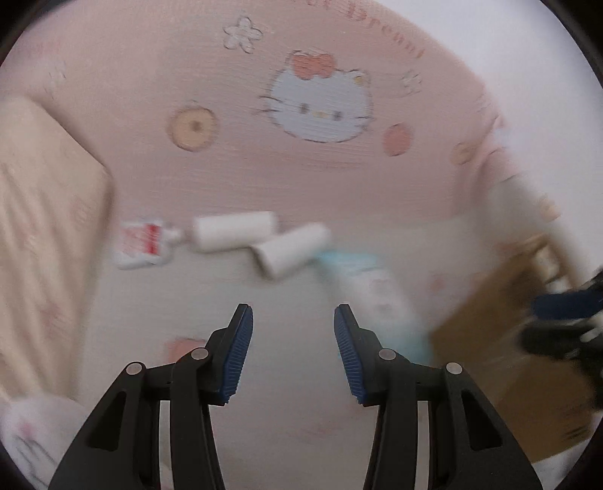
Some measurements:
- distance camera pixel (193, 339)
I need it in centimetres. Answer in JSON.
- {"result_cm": 20.5}
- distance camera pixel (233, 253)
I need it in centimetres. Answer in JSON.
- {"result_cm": 28.8}
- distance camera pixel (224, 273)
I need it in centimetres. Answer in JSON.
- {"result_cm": 26.5}
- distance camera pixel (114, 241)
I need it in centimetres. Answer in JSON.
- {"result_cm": 23.6}
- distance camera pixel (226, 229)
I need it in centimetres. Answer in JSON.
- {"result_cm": 29.2}
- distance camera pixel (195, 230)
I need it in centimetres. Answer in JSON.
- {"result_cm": 27.9}
